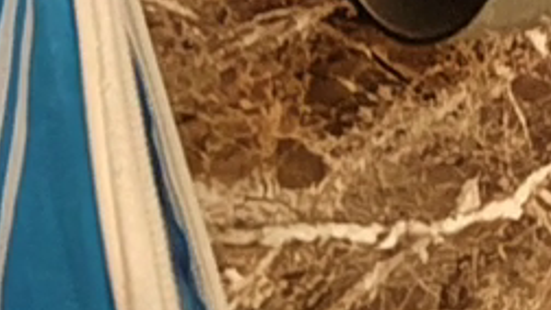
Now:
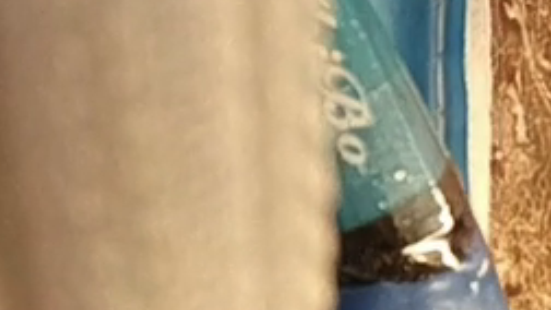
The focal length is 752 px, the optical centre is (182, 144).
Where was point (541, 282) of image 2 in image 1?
out of view
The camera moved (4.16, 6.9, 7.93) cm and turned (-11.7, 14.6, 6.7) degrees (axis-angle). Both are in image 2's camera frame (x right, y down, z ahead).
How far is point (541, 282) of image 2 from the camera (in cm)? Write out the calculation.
Same point in image 1: out of view, so can't triangulate
Depth by eye ~ 18.5 cm
